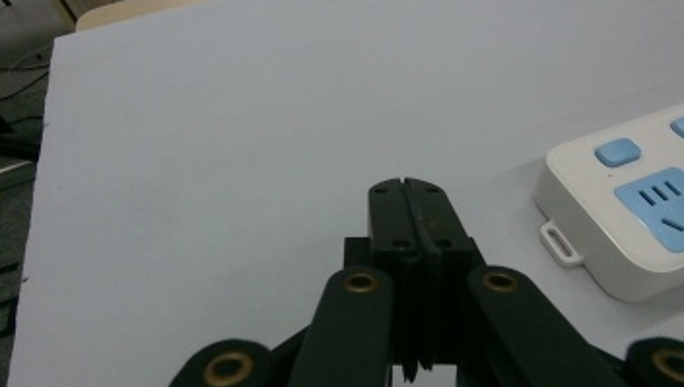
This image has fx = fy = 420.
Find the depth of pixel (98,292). Close to 20.8 centimeters.
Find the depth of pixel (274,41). Close to 32.8 centimeters.
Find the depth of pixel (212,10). Close to 36.9 centimeters.
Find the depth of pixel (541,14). Close to 31.0 centimeters.
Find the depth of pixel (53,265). Close to 22.2 centimeters.
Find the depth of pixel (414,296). Close to 8.0 centimeters.
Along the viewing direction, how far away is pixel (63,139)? Pixel (63,139) sits about 28.3 centimeters away.
